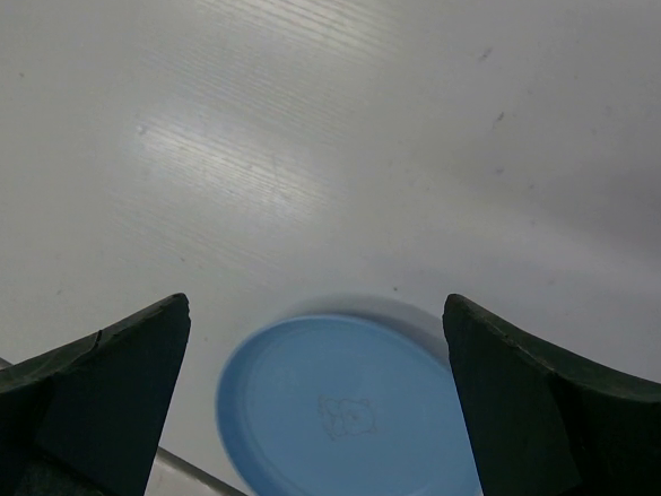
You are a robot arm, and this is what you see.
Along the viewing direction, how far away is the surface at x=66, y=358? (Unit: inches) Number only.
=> 3.6
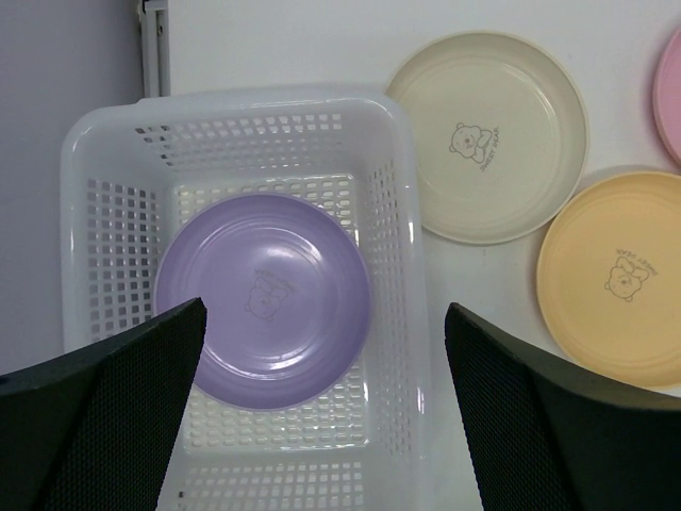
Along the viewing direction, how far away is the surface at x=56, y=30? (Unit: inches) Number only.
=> 13.2
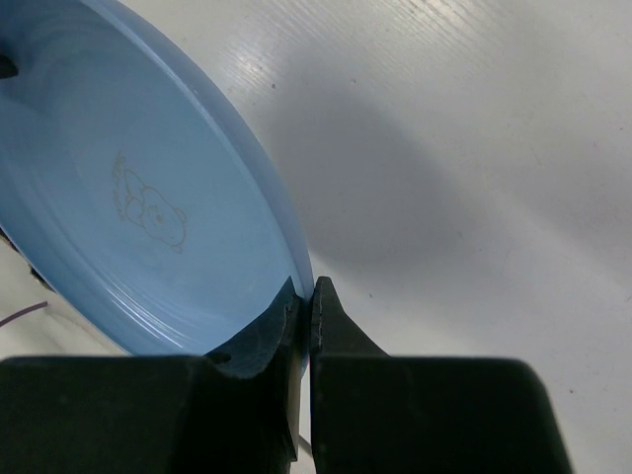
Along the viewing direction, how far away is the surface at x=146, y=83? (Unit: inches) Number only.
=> 5.3
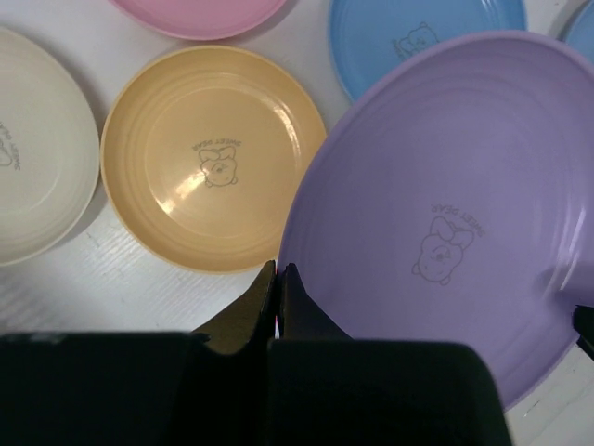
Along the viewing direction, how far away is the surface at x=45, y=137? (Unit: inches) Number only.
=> 12.5
